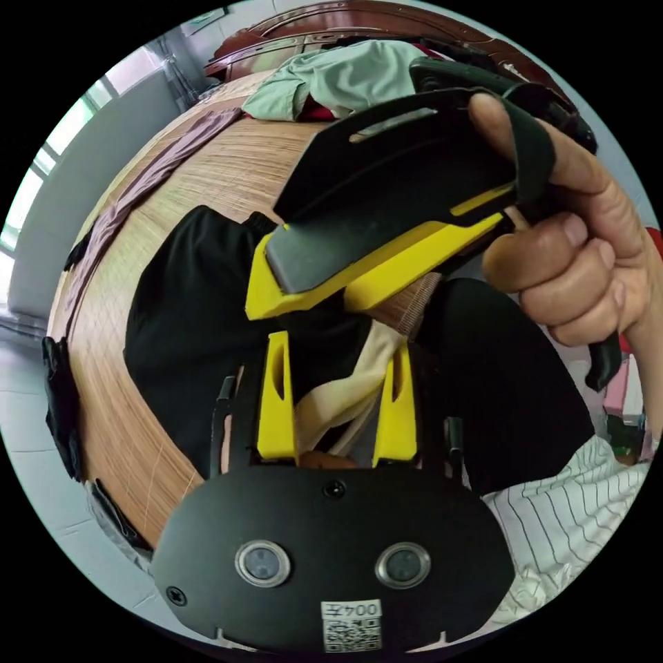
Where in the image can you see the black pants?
(186, 324)

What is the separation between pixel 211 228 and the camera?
16.4 cm

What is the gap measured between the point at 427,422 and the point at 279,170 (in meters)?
0.372

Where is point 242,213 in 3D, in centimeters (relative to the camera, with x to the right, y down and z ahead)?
(-13.3, -18.1, 23.2)

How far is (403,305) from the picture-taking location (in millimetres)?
187

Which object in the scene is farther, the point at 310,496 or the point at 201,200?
the point at 201,200

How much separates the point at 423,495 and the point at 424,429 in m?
0.029

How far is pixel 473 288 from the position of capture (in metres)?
0.194

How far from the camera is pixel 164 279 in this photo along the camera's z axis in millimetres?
167

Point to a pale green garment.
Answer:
(339,77)

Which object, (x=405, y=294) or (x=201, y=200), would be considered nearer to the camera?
(x=405, y=294)

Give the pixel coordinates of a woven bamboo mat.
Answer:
(221, 166)

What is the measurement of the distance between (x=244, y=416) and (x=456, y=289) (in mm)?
241

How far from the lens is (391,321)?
18.5cm

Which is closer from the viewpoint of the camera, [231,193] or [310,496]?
[310,496]

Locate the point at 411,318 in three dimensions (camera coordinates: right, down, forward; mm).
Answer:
(78, -19, 185)

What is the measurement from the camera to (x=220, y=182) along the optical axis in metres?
0.249

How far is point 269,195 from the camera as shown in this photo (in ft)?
0.765

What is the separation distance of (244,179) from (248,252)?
215mm

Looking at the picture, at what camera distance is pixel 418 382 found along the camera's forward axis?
0.281 ft
